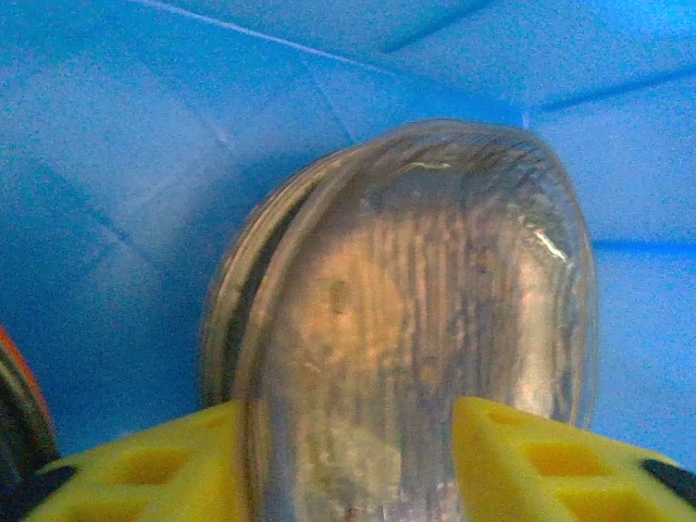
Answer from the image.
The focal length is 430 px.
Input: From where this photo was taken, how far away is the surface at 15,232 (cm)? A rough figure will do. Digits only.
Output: 9
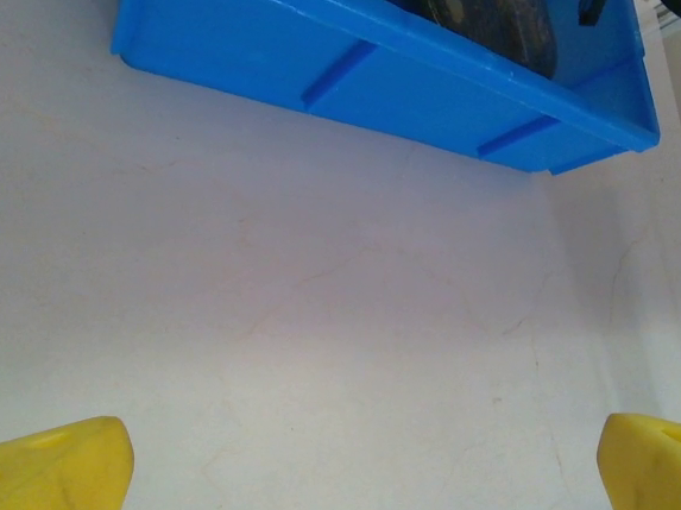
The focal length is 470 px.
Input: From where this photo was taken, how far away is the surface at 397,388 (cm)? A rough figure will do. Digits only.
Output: 27
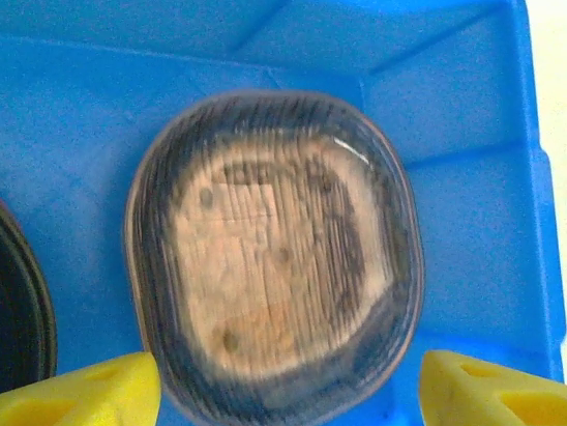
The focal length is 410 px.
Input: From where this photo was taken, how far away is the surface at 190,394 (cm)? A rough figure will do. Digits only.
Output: 15
